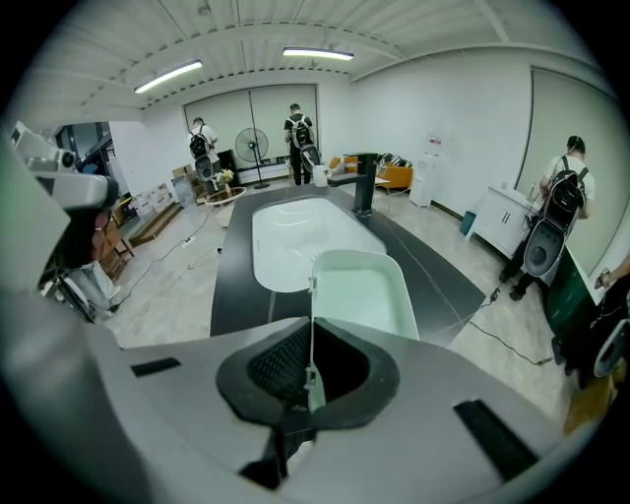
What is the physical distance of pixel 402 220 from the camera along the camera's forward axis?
75.46 inches

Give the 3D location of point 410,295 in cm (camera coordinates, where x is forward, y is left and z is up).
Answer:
(22.5, -16.8, -8.5)

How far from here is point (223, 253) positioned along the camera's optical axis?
34.1 centimetres

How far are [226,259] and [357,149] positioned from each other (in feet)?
15.399

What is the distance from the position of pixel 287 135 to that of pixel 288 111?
1931 mm

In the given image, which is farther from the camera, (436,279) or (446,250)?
(446,250)

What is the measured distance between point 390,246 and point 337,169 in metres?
3.803

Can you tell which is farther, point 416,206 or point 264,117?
point 264,117

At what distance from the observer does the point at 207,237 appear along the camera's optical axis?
1.832 m

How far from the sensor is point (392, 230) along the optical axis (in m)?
0.378

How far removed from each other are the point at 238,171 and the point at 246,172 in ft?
0.702

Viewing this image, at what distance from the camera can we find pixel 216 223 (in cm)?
211.6

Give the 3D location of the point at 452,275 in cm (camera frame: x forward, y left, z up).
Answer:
(24.2, -28.9, -5.9)

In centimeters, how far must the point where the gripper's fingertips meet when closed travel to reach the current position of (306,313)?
12.0

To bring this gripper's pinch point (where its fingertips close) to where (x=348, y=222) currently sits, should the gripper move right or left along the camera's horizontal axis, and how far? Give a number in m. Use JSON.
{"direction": "right", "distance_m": 0.117}

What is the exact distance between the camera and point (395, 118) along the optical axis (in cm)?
231.3

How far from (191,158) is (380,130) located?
4798 millimetres

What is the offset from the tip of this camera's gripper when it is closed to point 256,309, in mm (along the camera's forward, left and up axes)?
(119, 89, -51)

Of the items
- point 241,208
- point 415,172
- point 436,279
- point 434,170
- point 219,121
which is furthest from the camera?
point 219,121

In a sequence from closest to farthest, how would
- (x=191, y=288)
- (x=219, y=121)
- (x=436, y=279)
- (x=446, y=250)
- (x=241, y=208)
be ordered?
(x=436, y=279), (x=241, y=208), (x=191, y=288), (x=446, y=250), (x=219, y=121)

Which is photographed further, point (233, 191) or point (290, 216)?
point (233, 191)

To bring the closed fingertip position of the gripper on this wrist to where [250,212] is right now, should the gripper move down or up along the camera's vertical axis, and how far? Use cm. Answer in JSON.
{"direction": "up", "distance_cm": 18.5}

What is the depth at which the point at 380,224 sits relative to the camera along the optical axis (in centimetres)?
40.4

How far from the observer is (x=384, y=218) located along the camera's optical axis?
43.2 cm

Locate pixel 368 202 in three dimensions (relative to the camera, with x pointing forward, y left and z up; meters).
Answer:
(0.443, -0.171, 0.141)

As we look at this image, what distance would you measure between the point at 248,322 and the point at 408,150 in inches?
142.29

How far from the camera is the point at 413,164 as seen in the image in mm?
2414
